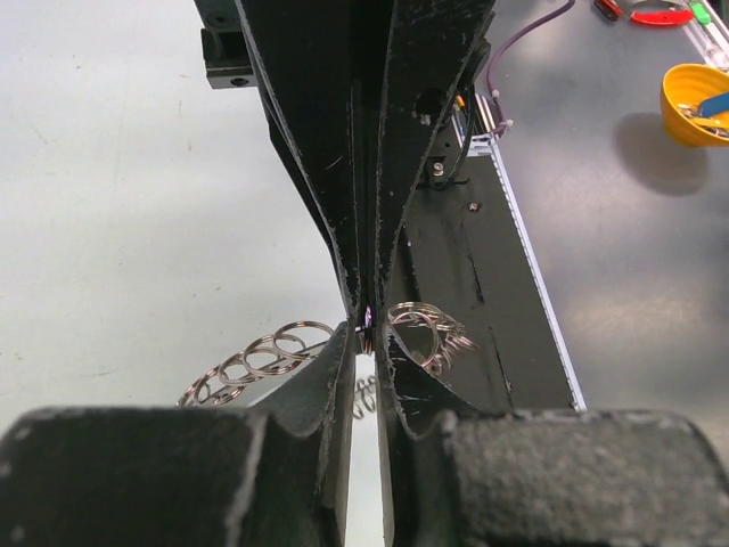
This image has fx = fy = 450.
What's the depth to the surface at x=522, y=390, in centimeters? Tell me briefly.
The camera is separated from the surface at x=522, y=390 by 37.9 centimeters.
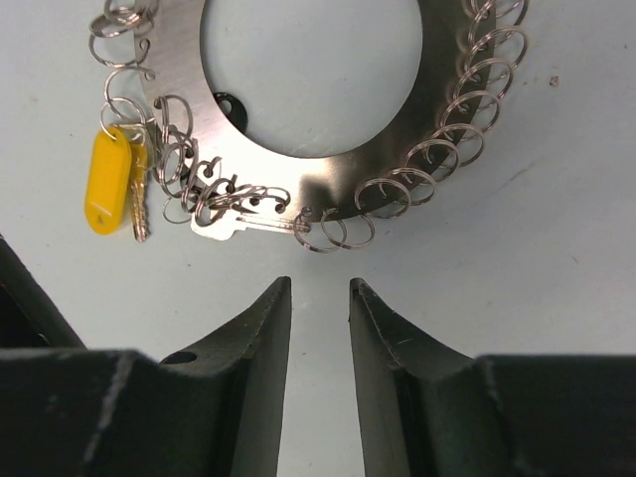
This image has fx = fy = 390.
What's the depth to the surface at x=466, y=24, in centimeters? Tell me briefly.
The camera is separated from the surface at x=466, y=24 by 14.5 centimeters.
